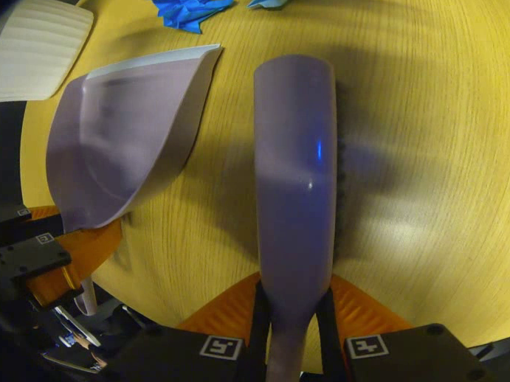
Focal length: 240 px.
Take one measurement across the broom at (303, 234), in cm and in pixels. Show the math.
Actual size ≈ 3.3 cm
Endpoints: (259, 234), (333, 234)
Size in the image = 333 - 259 = 74 px
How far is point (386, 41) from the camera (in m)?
0.111
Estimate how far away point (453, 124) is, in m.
0.111
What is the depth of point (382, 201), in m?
0.129
